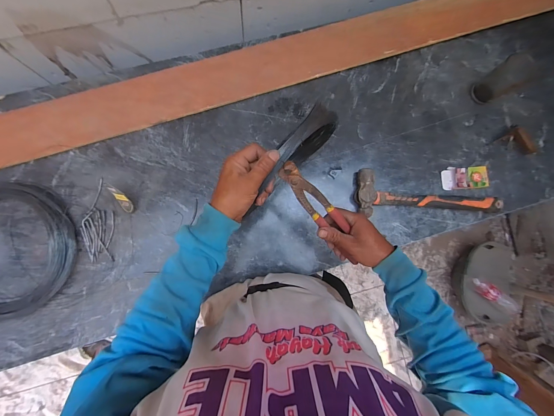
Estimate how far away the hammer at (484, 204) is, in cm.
68.0
